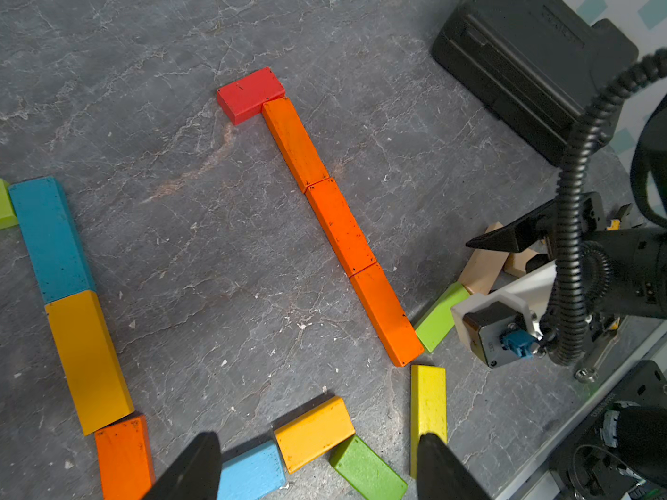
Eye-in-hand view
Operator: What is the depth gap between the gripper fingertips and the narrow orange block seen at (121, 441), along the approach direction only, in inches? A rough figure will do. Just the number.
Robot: 3
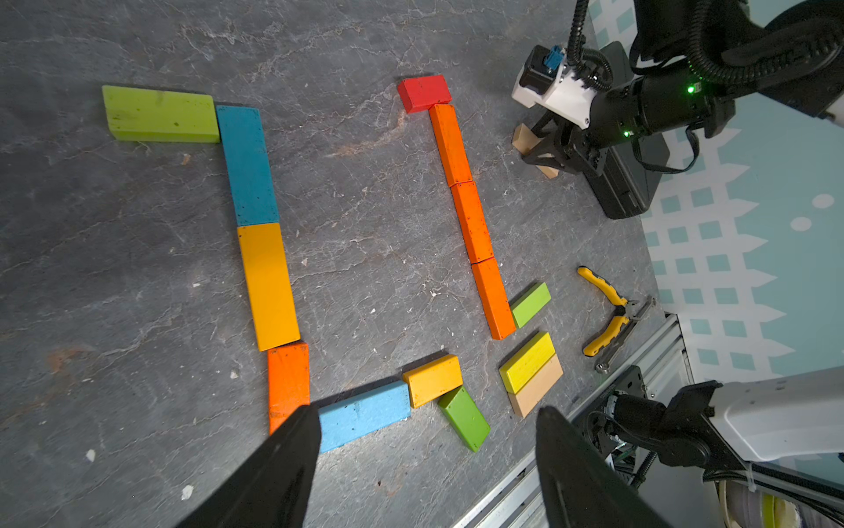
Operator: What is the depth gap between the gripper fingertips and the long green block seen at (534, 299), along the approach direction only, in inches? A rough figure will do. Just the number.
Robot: 10
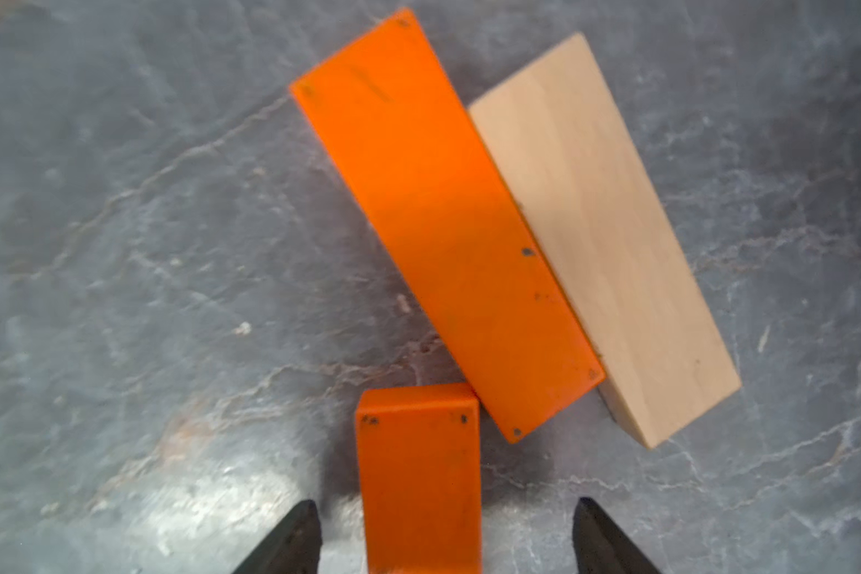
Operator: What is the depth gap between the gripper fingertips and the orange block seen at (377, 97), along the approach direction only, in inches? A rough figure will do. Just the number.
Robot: 1
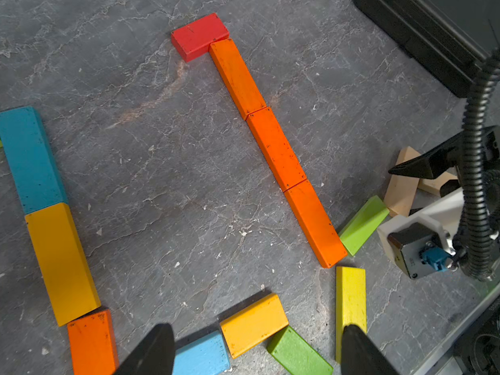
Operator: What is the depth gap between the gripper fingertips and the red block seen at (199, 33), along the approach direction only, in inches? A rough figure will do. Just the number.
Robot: 11
